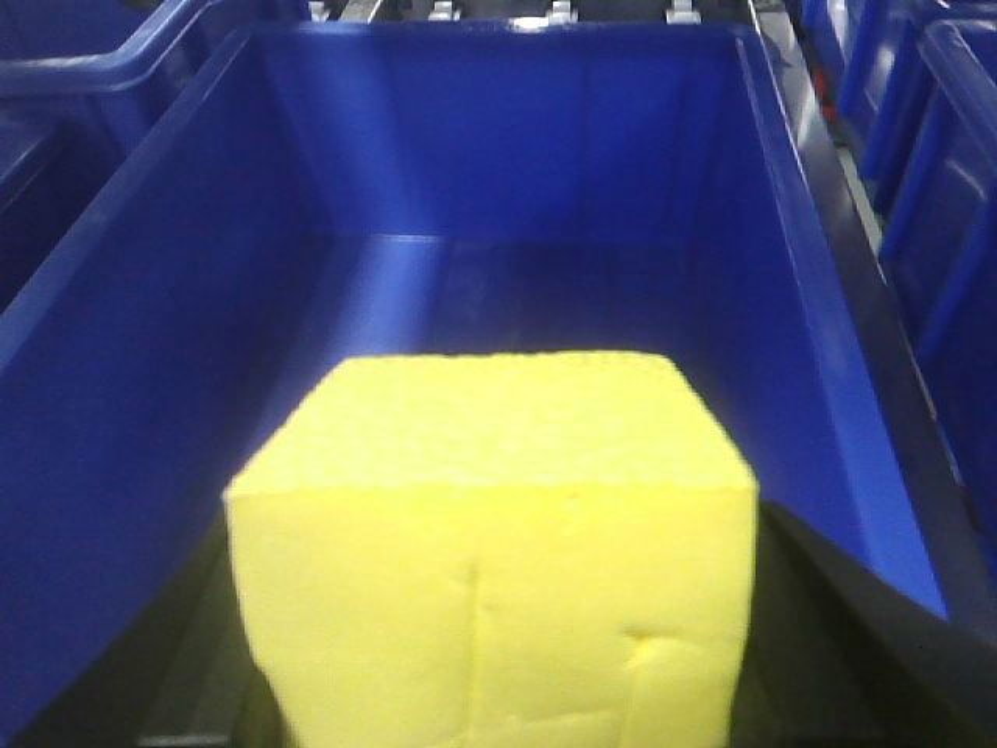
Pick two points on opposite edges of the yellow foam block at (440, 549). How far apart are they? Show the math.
Actual size ~ 5.4 cm
Endpoints: (229, 549), (754, 549)
Apparent size = 754 - 229 = 525 px
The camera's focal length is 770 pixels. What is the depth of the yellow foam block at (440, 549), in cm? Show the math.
Depth = focal length * actual size / apparent size = 770 * 5.4 / 525 = 7.9 cm
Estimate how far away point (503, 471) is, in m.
0.077
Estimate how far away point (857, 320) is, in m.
0.537
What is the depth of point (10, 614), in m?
0.311
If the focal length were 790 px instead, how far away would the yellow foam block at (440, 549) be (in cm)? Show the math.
Depth = focal length * actual size / apparent size = 790 * 5.4 / 525 = 8.1 cm
